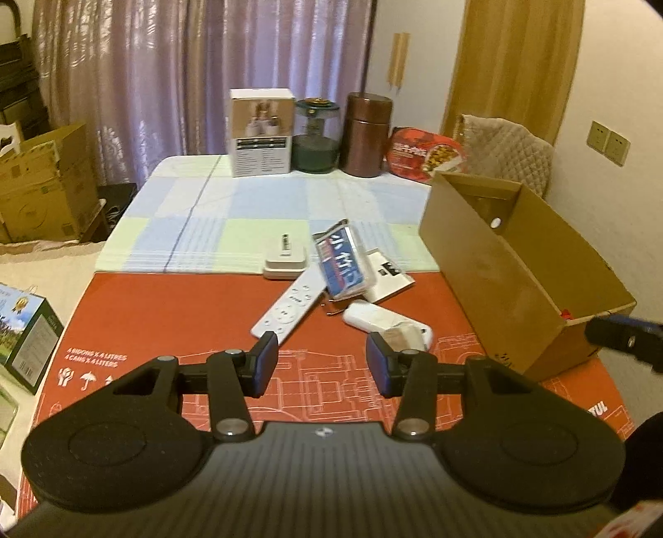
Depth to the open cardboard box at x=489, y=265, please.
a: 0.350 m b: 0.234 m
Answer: a
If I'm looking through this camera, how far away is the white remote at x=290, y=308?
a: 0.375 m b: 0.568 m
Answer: a
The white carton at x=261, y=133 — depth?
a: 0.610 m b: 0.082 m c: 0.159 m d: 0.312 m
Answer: a
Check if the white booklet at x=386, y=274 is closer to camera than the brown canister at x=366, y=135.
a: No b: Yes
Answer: b
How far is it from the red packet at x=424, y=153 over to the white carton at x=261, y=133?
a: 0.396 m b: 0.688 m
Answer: a
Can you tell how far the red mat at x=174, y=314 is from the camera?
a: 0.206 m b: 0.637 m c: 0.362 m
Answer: c
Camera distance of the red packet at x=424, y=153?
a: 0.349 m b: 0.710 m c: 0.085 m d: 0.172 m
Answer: b
